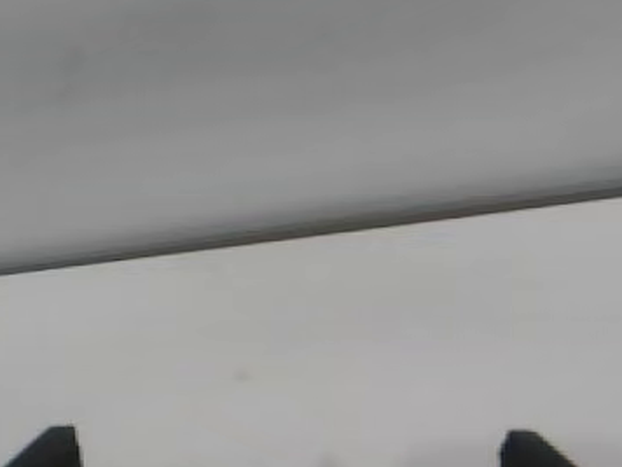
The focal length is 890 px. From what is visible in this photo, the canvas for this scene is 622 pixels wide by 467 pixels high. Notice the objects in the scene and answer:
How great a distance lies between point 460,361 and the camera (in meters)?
0.297

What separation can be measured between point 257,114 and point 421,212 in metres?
0.094

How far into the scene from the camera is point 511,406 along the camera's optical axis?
0.924ft

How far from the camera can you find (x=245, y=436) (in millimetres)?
299

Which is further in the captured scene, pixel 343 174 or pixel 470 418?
pixel 343 174

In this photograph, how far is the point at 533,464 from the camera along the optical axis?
0.361 feet

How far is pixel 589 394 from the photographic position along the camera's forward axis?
10.88 inches

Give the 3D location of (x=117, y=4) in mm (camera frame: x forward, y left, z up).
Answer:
(309, 66, 78)

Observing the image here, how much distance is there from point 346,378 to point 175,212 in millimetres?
147

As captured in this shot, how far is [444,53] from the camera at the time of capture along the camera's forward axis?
0.328 m

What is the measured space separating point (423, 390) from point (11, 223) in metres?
0.232

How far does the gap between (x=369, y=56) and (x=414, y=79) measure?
0.071 feet

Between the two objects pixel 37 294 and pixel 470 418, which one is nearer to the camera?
pixel 470 418

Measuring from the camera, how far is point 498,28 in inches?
12.49

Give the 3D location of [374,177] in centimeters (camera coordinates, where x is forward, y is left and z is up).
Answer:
(39.1, -2.8, 2.4)

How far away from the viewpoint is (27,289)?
0.399 m

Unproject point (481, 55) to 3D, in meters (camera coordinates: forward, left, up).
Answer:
(0.328, -0.062, 0.064)

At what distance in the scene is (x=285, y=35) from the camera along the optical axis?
32.1 cm

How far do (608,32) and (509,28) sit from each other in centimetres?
3.4

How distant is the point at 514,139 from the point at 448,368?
0.115 m

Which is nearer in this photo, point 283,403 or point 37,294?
point 283,403
